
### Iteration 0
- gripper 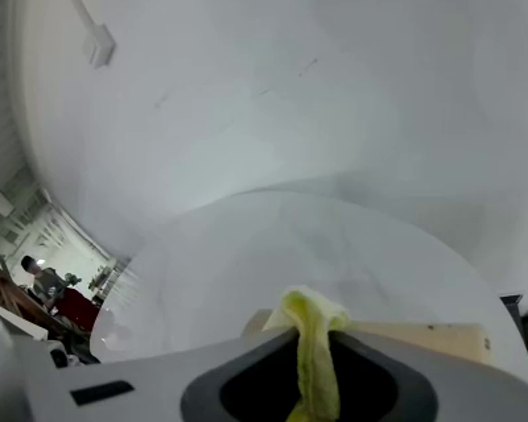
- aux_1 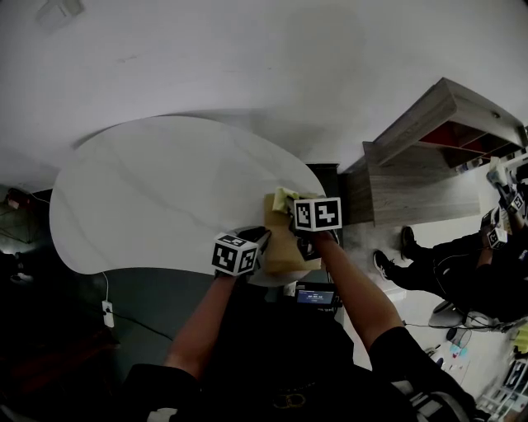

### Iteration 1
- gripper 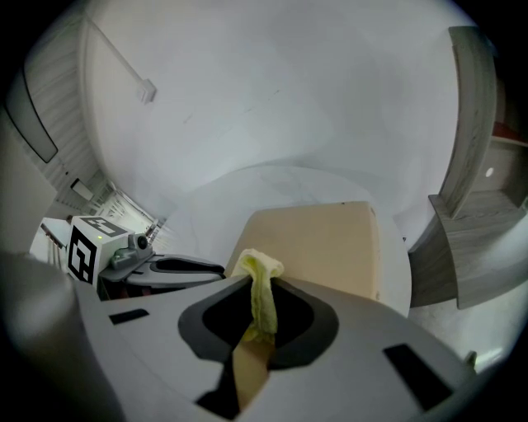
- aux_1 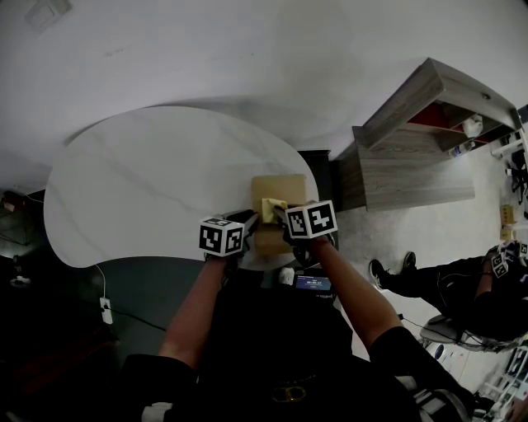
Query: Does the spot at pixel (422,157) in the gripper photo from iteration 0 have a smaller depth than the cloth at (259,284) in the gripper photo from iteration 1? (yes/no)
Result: no
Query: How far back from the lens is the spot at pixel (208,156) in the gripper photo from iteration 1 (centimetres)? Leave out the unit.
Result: 53.6
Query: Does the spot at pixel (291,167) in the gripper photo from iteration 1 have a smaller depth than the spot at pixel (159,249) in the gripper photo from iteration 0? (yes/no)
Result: yes
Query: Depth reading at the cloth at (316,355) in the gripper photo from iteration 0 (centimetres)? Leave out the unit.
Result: 7.9
